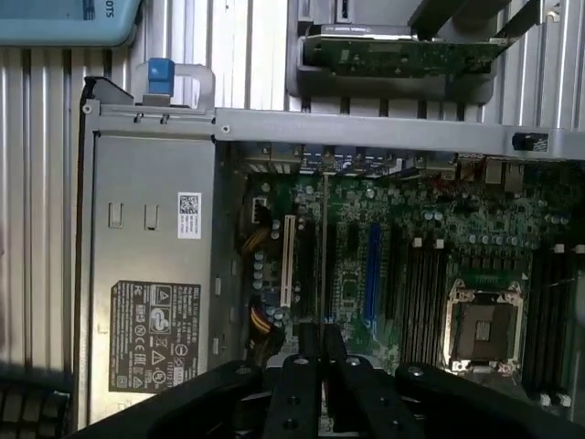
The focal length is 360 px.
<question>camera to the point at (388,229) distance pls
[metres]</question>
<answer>approx. 0.350 m</answer>
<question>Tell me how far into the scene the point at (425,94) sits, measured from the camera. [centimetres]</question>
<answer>approx. 36.1 cm</answer>
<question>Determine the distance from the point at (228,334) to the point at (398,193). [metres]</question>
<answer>approx. 0.203 m</answer>
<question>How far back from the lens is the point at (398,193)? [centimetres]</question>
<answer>approx. 34.8 cm</answer>
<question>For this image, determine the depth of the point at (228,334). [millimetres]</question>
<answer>approx. 277 mm</answer>
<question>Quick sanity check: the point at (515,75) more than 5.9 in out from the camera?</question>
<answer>yes</answer>
